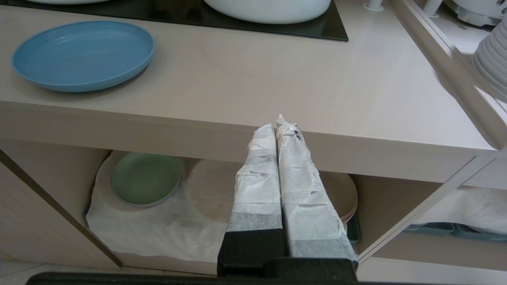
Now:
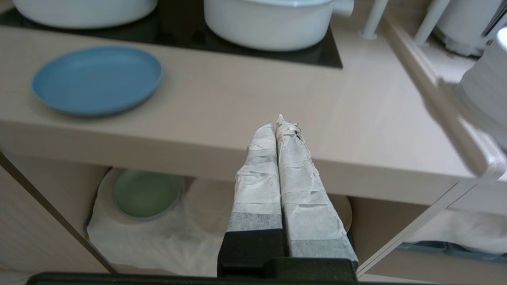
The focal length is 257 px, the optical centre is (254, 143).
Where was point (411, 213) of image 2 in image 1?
[422, 191]
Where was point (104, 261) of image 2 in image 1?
[106, 250]
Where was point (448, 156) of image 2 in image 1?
[465, 129]
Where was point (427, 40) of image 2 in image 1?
[438, 11]
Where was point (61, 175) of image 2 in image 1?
[56, 162]
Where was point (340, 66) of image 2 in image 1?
[345, 39]
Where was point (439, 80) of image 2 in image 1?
[453, 50]
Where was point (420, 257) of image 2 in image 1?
[428, 239]
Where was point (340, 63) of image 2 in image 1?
[345, 35]
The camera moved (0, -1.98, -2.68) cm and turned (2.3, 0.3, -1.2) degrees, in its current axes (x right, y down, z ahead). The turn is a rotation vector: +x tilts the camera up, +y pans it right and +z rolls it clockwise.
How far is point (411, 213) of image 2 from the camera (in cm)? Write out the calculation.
Match in image 1: (422, 191)
Lens distortion: small
Without the rotation = (422, 191) rotated by (-2.3, -0.3, 1.2) degrees = (420, 205)
Shift in x = 420 - 411 = 9 px, too small to triangulate
Estimated depth ≈ 52.0 cm
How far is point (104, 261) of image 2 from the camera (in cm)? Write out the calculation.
Match in image 1: (106, 250)
Lens distortion: small
Without the rotation = (106, 250) rotated by (-2.3, -0.3, 1.2) degrees = (99, 259)
Shift in x = 99 - 104 = -5 px, too small to triangulate
Estimated depth ≈ 84.2 cm
